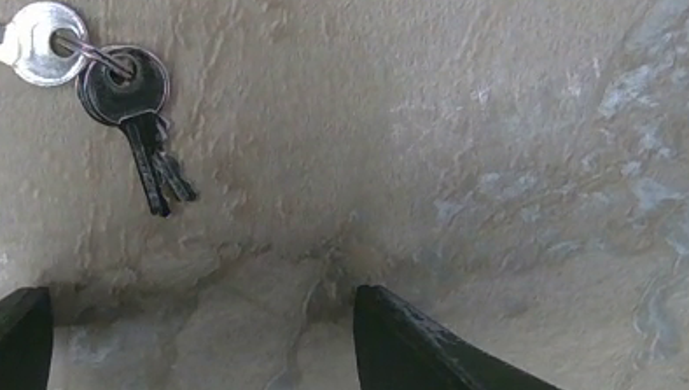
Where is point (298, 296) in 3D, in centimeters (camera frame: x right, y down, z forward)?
(-1.0, 2.0, 15.2)

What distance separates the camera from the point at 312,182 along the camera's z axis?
144 mm

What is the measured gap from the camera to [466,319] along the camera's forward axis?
159mm

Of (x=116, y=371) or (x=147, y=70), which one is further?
(x=116, y=371)

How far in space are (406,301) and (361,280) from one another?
1.0cm

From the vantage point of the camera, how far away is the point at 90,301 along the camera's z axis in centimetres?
14.5

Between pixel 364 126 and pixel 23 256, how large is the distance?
0.070 meters

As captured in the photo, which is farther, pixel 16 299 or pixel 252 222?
pixel 252 222

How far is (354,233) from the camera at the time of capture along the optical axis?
0.489 feet

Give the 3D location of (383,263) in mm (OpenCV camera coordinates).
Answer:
(7, 13, 152)

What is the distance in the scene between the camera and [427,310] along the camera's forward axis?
0.516 ft

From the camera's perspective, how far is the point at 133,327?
0.149m

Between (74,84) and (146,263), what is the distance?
37mm

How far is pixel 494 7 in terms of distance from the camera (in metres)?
0.138

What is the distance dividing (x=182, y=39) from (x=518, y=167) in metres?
0.067

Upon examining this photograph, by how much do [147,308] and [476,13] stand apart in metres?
0.083

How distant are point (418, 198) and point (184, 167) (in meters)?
0.045

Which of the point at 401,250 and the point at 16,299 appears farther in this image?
the point at 401,250

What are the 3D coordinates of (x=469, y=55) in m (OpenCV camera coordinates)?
(0.021, -0.025, 0.140)

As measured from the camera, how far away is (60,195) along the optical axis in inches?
5.39

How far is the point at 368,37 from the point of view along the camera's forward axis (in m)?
0.136
